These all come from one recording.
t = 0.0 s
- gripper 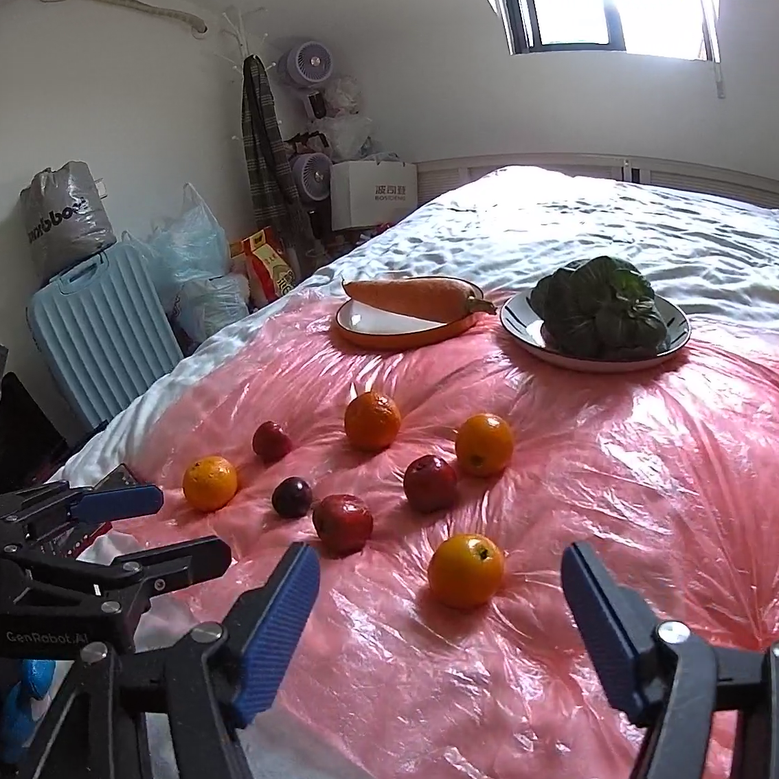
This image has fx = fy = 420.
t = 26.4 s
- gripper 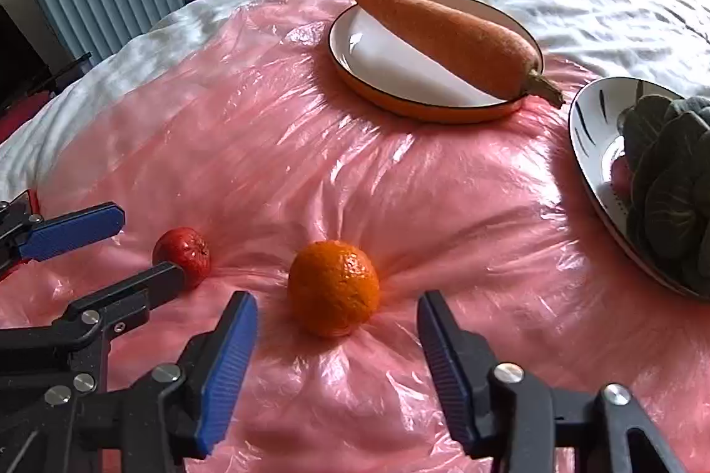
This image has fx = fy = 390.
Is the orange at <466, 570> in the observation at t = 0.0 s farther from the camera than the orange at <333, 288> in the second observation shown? yes
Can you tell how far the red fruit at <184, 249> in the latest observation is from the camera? 18.6 cm
